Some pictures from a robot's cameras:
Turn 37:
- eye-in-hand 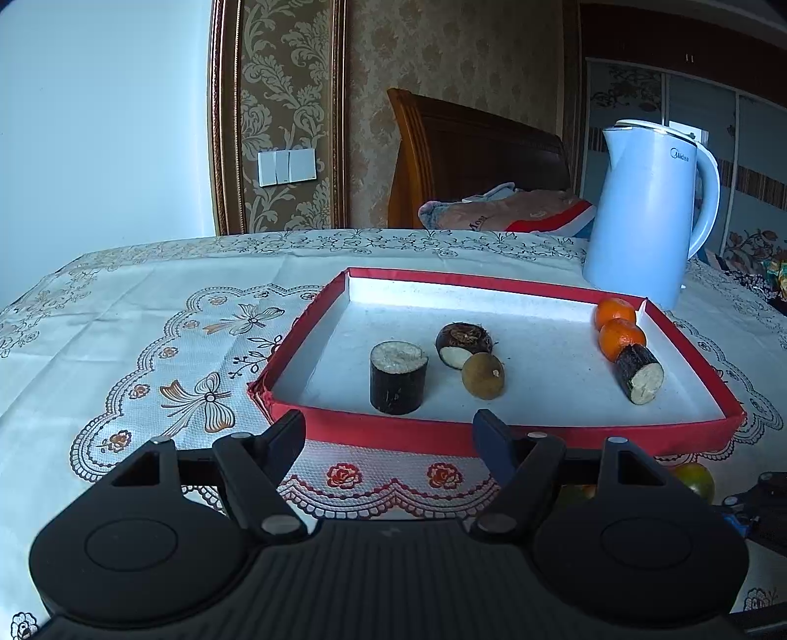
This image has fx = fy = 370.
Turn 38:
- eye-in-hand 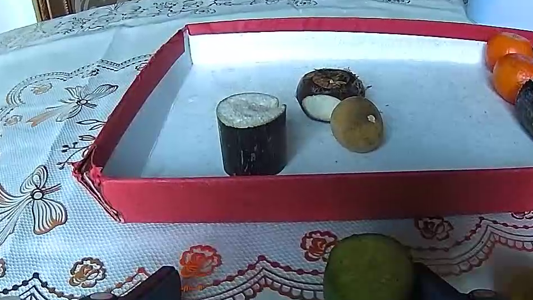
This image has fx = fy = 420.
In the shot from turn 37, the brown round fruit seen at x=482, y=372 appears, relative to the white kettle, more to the left.
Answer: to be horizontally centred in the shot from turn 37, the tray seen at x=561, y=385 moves left.
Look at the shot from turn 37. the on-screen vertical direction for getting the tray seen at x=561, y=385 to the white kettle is up
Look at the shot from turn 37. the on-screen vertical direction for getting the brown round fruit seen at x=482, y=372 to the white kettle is up
